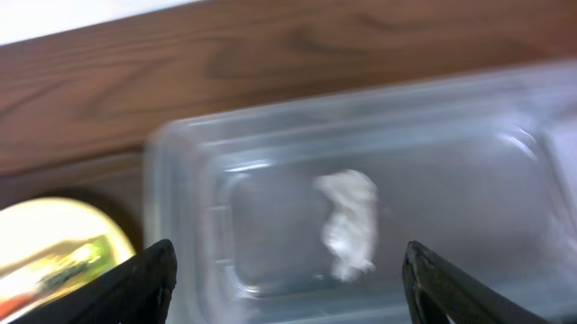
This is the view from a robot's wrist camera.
From the end effector fingertips to the small white scrap at (349, 229) it is 17 centimeters.
